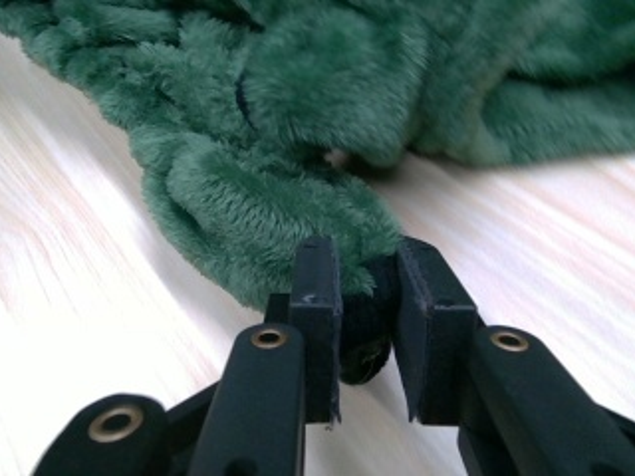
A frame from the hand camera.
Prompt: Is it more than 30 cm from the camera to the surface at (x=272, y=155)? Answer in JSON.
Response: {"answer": false}

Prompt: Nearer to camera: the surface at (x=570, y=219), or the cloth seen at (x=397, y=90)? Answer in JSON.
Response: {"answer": "cloth seen at (x=397, y=90)"}

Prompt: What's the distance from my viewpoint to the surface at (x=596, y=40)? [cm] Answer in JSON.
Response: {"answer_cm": 15.9}

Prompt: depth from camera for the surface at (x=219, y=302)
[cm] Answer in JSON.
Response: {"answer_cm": 13.7}

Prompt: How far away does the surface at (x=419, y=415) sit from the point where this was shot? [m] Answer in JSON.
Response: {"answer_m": 0.076}

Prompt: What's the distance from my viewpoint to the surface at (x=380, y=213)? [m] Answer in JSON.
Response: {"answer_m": 0.098}

